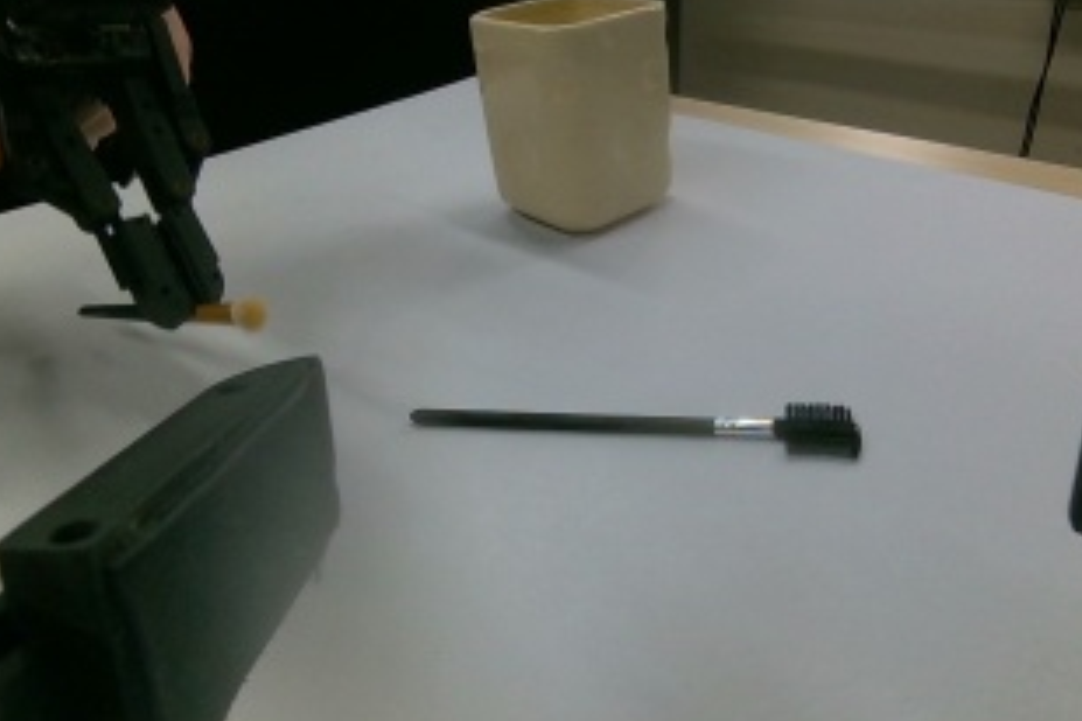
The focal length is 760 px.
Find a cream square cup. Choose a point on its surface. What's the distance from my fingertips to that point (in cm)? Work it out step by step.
Where the fingertips would meet: pixel (692, 375), depth ≈ 11.2 cm
Cream square cup: pixel (569, 47), depth ≈ 35.8 cm
Forward = object depth − fingertip depth = 35.8 − 11.2 = 24.6 cm
Right of the fingertips ≈ -3.9 cm
Down from the fingertips ≈ -14.0 cm
Straight-line distance = √(forward² + right² + down²) = √(24.6² + (-3.9)² + (-14.0)²) = 28.6 cm
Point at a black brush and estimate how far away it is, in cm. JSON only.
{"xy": [817, 428], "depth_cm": 26.2}
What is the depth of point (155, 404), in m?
0.310
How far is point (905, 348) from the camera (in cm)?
30.6
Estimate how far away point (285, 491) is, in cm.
7.3
